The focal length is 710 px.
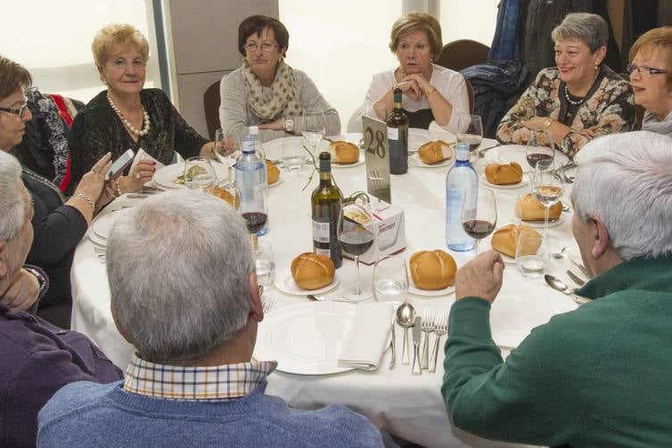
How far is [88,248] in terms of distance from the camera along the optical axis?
215cm

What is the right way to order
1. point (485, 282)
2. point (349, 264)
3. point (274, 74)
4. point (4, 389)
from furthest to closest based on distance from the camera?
point (274, 74), point (349, 264), point (485, 282), point (4, 389)

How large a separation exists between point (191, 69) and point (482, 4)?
221cm

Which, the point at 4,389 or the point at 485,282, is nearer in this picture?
the point at 4,389

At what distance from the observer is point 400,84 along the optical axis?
3.32 meters

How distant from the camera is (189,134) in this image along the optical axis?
3.30 meters

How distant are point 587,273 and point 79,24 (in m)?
3.21

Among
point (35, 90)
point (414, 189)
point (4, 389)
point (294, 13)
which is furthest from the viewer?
point (294, 13)

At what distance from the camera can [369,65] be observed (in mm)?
4803

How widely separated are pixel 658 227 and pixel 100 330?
1337 mm

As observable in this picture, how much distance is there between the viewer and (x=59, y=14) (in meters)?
3.88

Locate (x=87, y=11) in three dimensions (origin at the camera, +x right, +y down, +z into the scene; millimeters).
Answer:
(-1363, -1173, 3927)

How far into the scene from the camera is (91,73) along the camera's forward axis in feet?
13.4

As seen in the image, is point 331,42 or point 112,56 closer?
point 112,56

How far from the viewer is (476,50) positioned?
4.43m

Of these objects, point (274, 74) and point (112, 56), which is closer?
point (112, 56)

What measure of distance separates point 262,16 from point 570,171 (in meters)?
1.77

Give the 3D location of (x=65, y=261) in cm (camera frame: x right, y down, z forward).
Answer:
(-88, 12, 237)

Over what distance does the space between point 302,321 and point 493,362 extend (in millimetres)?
482

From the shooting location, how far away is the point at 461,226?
201 cm

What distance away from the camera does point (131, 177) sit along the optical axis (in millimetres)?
2488

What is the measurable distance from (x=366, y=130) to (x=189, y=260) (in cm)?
135

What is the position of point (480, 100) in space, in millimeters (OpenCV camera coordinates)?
(804, -689, 3889)
